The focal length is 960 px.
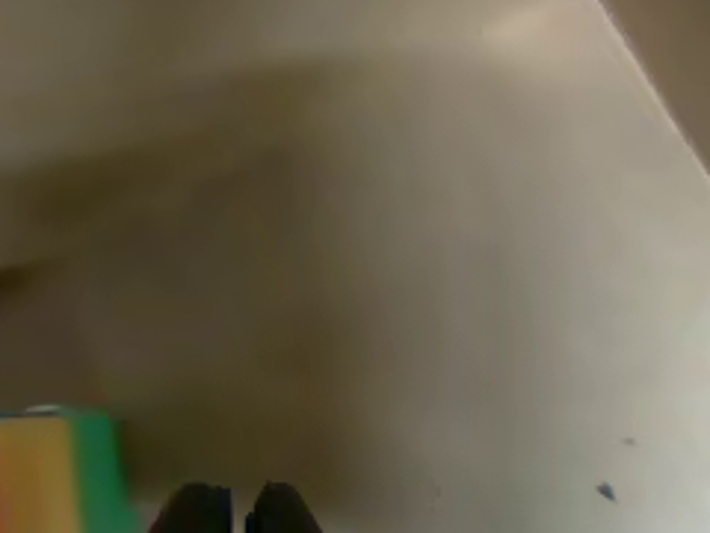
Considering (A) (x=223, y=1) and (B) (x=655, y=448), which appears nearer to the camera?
(A) (x=223, y=1)

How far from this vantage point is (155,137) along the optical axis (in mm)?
132

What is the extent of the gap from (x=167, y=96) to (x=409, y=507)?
0.074 meters

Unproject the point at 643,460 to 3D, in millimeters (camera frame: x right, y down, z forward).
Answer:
(42, 28, 151)

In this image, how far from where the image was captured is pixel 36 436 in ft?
0.376

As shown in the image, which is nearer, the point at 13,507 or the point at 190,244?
the point at 13,507

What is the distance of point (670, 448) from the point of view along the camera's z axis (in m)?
0.151

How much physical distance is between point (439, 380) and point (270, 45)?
6.1cm

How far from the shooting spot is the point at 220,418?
0.510 ft

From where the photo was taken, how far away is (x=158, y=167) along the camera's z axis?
0.145m

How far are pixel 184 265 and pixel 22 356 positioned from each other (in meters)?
0.032

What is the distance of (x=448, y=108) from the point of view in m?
0.159

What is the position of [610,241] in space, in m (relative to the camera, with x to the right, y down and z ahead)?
(0.039, -0.004, 0.155)

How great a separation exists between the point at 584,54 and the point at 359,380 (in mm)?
63

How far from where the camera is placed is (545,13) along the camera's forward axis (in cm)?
15.9

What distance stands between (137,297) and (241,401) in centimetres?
2.4

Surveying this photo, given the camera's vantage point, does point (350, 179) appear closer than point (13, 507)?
No

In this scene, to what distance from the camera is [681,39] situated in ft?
0.449

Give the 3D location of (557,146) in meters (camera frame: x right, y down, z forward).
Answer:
(0.031, -0.019, 0.157)

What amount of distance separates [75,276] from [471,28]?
0.077 meters

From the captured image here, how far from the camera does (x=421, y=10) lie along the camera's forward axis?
0.446 feet
